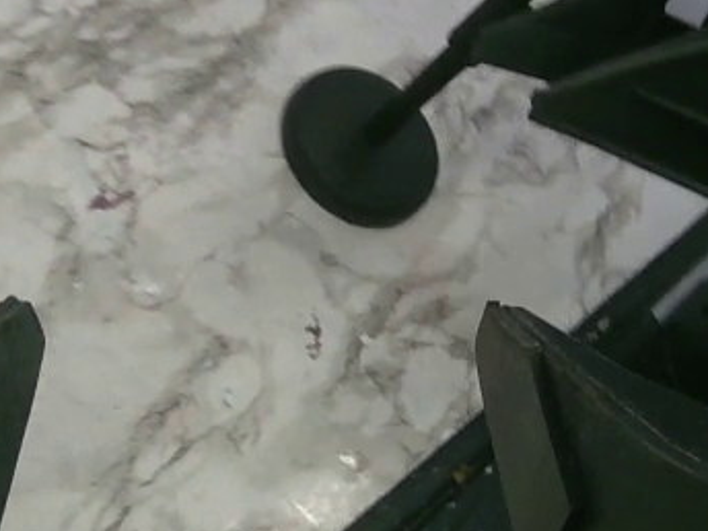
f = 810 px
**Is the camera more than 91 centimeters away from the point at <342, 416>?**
no

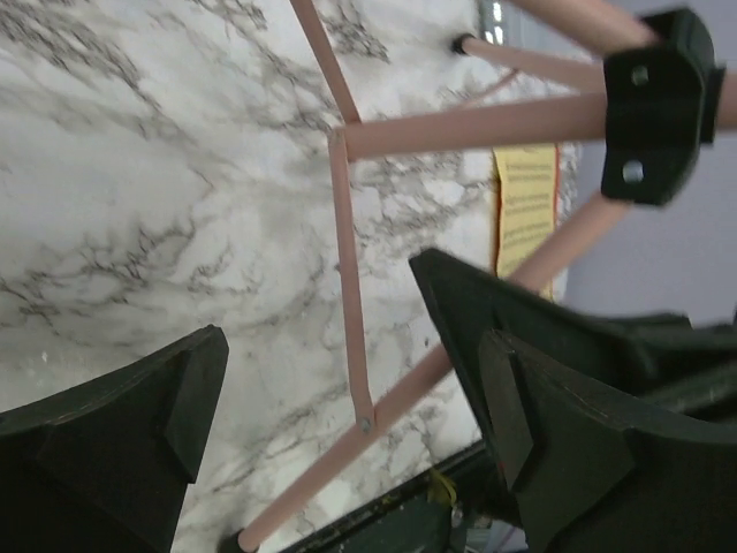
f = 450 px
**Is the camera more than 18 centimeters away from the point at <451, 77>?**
yes

